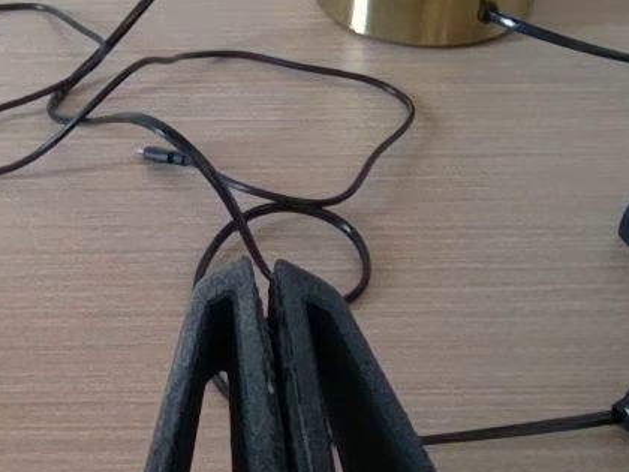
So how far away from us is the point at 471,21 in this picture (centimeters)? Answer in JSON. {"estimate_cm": 52.5}
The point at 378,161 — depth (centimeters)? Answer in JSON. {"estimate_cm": 46.0}
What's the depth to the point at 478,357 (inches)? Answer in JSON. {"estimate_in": 14.9}
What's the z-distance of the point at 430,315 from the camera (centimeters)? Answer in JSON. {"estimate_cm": 39.1}
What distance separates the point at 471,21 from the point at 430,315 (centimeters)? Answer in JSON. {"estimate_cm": 19.6}
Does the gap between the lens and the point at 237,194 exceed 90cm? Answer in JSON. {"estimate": false}
